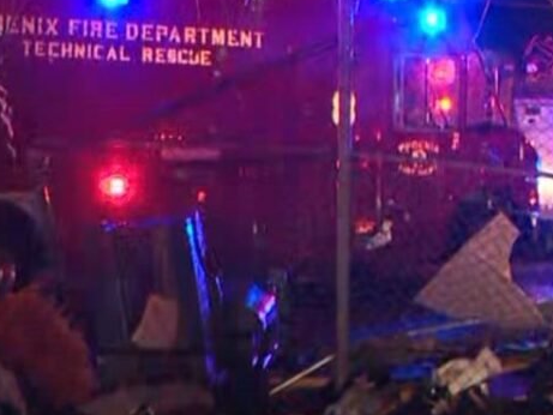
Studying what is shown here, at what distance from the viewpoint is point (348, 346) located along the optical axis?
800 centimetres

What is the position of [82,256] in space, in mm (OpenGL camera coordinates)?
(-1409, -354, -10818)

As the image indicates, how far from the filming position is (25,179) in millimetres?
11269

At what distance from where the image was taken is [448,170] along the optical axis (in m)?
13.5

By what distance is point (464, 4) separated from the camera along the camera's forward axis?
13112 mm

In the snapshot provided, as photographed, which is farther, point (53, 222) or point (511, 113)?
point (511, 113)

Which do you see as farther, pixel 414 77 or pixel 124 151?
pixel 414 77

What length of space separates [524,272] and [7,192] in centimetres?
585

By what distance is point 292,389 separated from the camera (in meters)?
8.20

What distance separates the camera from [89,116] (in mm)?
12308

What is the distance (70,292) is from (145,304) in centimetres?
250

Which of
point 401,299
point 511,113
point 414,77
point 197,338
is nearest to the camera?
point 197,338

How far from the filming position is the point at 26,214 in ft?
37.1

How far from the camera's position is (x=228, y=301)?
346 inches

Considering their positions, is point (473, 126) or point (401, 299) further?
point (473, 126)

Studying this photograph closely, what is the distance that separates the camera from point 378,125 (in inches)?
537

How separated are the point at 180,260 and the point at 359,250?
14.6 ft

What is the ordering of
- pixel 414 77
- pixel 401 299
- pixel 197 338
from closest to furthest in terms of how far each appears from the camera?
pixel 197 338
pixel 401 299
pixel 414 77

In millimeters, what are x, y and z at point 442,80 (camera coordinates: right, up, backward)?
(1551, 1188, -13750)

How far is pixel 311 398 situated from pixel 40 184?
12.9 ft

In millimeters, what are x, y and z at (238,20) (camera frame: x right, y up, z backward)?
(-325, 1588, -12594)

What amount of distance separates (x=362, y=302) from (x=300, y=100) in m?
2.16

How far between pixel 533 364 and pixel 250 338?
1613 millimetres
